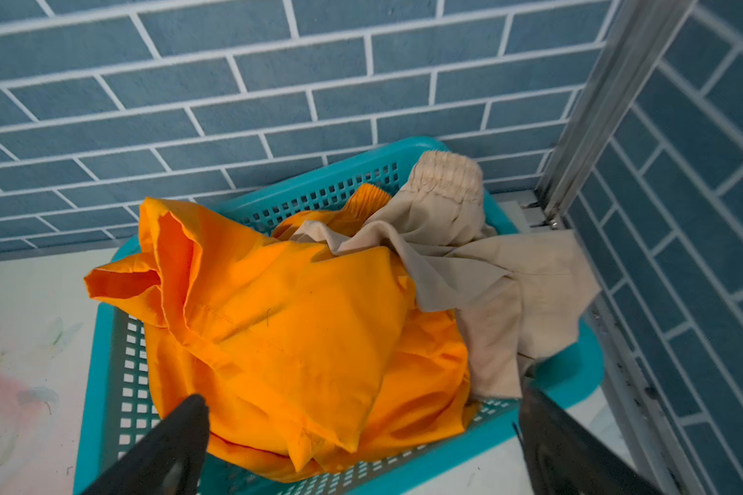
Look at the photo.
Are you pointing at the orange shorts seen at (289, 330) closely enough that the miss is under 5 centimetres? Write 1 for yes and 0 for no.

0

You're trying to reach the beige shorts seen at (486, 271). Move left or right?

right

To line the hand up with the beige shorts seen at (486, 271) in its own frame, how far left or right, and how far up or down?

right 9.8 centimetres and down 5.2 centimetres

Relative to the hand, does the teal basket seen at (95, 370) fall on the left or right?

left

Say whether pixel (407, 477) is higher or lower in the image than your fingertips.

lower

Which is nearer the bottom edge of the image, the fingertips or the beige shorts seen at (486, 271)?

the fingertips

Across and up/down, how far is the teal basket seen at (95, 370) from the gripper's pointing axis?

left 19.9 centimetres and down 11.9 centimetres

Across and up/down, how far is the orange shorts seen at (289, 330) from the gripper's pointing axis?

left 3.9 centimetres and down 5.7 centimetres

